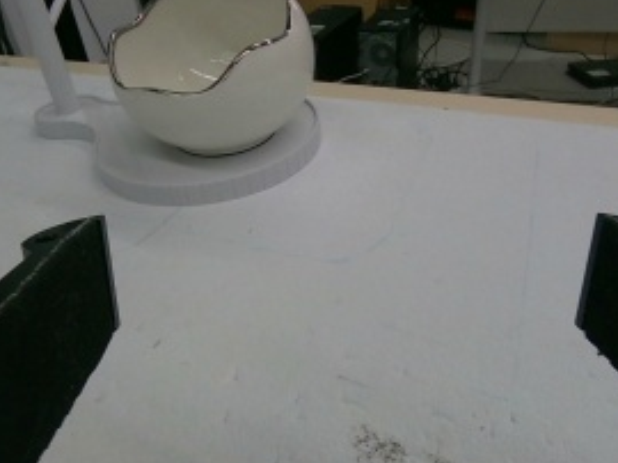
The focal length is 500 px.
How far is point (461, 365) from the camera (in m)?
0.20
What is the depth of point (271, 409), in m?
0.19
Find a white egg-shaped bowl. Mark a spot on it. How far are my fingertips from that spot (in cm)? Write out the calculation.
Where the fingertips would meet: at (332, 252), depth ~ 11.2 cm
White egg-shaped bowl: at (209, 58), depth ~ 37.5 cm
Ahead = object depth - fingertip depth = 37.5 - 11.2 = 26.3 cm
Right of the fingertips ~ -7.1 cm
Down from the fingertips ~ -12.7 cm
Total distance = sqrt(ahead**2 + right**2 + down**2) = sqrt(26.3**2 + (-7.1)**2 + (-12.7)**2) = 30.1 cm
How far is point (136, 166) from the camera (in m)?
0.33
